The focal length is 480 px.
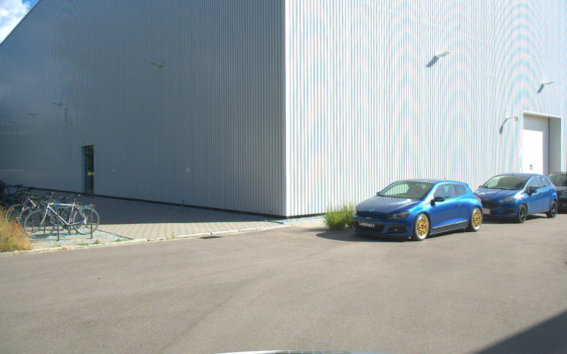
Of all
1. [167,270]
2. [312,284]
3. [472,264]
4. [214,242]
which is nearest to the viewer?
[312,284]

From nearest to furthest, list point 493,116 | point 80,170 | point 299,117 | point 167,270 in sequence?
point 167,270
point 299,117
point 493,116
point 80,170

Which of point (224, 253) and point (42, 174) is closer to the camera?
point (224, 253)

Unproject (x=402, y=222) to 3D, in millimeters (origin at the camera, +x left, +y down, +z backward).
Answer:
(-2606, 1052, -10868)

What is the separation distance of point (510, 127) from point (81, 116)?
25.1 m

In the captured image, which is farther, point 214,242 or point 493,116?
point 493,116

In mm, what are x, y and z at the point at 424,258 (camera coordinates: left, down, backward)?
(-2547, 1510, -8902)

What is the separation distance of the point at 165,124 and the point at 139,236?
9915 mm

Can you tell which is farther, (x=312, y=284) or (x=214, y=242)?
(x=214, y=242)

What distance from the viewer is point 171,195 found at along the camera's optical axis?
20766 mm

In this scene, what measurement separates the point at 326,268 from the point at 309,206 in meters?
7.62

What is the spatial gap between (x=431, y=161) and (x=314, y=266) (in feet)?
43.5

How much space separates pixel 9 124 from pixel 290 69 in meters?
40.9

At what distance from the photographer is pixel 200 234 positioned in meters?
12.0

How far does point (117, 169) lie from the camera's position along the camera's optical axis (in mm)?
25572

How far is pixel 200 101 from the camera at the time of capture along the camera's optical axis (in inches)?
738

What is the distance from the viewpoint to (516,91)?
2464cm

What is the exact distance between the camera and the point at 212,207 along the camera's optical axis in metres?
18.1

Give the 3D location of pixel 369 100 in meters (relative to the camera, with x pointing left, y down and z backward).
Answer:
(-2.95, -2.55, -17.26)

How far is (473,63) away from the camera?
21854mm

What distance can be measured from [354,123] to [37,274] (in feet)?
38.1

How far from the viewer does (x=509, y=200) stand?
582 inches

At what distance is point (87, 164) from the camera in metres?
30.3
